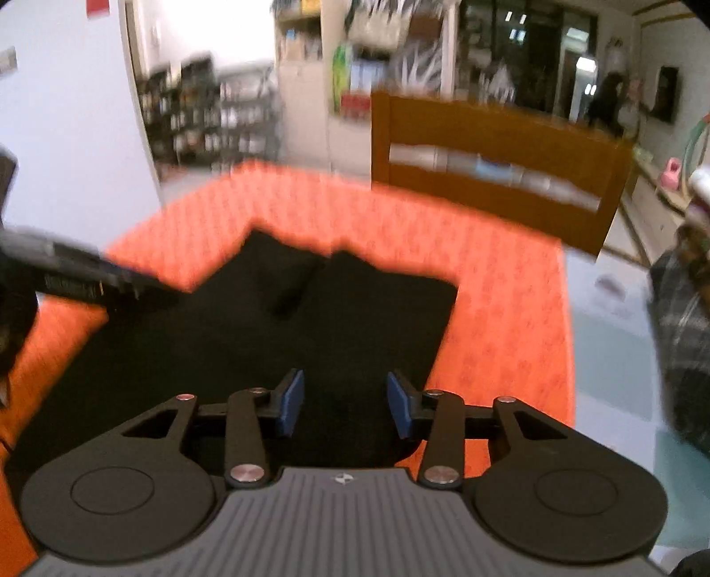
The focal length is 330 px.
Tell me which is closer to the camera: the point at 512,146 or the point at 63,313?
the point at 63,313

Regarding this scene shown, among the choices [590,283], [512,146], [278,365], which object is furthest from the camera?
[512,146]

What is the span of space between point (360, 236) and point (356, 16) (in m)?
2.272

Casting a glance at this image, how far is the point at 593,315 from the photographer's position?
247 mm

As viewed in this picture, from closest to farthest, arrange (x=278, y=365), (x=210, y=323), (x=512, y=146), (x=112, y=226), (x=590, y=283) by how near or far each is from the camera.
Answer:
1. (x=278, y=365)
2. (x=210, y=323)
3. (x=590, y=283)
4. (x=512, y=146)
5. (x=112, y=226)

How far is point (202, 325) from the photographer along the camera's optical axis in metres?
0.230

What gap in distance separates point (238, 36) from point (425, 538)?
9.519 feet

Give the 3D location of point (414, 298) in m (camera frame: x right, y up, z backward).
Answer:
(0.051, 0.002, -0.244)

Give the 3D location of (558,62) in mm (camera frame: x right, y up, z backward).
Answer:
(2797, 3152, -2847)

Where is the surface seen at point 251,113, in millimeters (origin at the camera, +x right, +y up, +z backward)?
(-708, 1397, -2122)

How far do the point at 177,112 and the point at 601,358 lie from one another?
3.209 m

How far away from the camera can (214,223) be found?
36.7 centimetres

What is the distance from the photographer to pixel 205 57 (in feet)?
6.712

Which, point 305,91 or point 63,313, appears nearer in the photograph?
point 63,313

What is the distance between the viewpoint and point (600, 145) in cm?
34.0

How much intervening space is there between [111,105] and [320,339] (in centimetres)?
152.2

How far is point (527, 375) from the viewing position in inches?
8.23

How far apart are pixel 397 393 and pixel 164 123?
335.6cm

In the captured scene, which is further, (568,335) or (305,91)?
(305,91)

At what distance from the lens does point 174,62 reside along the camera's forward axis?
2.204m

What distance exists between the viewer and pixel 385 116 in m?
0.450

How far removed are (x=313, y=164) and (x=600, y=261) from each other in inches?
92.96

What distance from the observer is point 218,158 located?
248.1cm
